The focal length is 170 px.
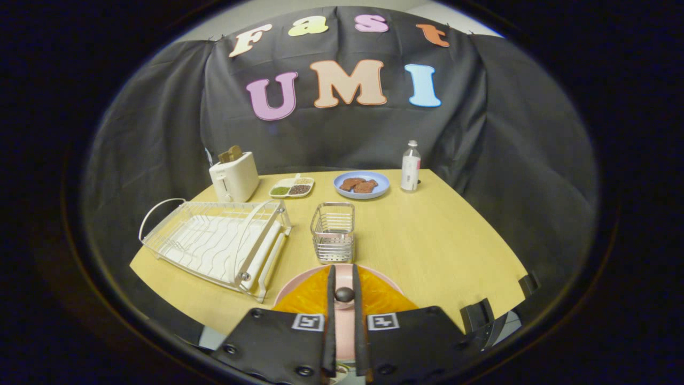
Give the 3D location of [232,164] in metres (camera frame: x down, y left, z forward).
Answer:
(-0.137, 0.388, 0.508)

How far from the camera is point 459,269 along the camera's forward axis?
0.997 ft

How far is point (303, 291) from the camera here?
0.316ft

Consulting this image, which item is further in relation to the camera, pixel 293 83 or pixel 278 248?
pixel 293 83

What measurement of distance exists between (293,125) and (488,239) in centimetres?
98.2

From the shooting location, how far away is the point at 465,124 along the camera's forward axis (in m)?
0.704

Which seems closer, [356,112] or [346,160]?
[356,112]

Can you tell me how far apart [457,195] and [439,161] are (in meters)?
0.368

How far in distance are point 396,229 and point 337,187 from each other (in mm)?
265

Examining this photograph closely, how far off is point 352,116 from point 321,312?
0.878 meters

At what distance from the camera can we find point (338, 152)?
2.874 feet

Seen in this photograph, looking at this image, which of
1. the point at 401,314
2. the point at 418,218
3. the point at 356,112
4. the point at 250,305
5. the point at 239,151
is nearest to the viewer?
the point at 401,314

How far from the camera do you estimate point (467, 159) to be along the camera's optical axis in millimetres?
794

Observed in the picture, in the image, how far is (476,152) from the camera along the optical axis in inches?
30.21

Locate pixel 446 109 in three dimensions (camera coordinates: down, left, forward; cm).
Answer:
(-53.9, -53.0, 68.2)

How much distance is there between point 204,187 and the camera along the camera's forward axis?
0.851 m

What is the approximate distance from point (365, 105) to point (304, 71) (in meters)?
0.382

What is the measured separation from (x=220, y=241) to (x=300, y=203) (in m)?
0.298

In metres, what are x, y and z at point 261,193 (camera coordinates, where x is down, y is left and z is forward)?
(-0.026, 0.339, 0.654)

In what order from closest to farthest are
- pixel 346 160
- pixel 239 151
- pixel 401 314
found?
pixel 401 314
pixel 239 151
pixel 346 160

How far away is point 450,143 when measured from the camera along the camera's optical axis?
788 mm

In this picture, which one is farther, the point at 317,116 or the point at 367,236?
the point at 317,116

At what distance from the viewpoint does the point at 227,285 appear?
0.264 meters
